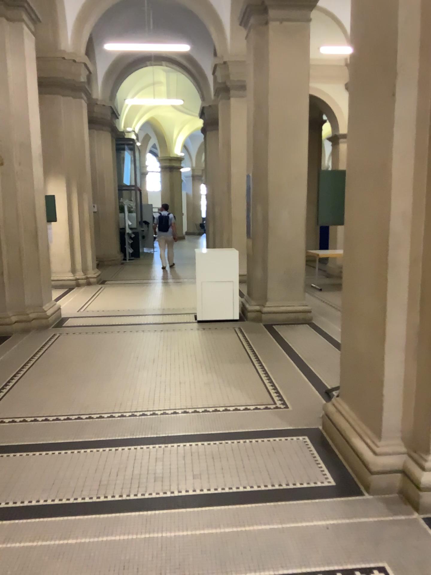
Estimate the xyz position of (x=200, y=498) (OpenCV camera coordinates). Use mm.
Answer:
(-78, 1154, 2520)

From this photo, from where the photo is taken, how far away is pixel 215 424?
11.2ft

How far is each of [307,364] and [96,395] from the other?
202 centimetres

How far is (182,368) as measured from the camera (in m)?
4.62

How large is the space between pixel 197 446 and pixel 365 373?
118 cm

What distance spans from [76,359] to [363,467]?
10.4 feet

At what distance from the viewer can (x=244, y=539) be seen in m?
2.21

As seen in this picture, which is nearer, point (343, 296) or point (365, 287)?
point (365, 287)

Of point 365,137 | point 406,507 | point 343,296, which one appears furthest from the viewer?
point 343,296

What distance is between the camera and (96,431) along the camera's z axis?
3.34 meters

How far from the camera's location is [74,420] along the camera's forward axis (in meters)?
3.52

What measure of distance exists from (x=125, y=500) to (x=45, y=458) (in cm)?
75

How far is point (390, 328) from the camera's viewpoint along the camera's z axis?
2488 mm

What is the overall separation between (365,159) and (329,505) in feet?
6.26

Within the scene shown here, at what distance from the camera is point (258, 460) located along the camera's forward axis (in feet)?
9.57

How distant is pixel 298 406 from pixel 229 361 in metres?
1.20

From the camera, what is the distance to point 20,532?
2.28 metres

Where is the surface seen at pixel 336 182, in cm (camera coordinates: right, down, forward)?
(89, -73, 347)

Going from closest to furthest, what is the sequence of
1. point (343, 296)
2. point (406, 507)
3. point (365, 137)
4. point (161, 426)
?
point (406, 507) → point (365, 137) → point (343, 296) → point (161, 426)

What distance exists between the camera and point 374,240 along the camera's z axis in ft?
8.71

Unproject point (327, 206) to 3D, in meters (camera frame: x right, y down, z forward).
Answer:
(0.83, -0.55, 3.48)

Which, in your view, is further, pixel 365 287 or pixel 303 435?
pixel 303 435

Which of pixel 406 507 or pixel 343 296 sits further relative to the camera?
pixel 343 296
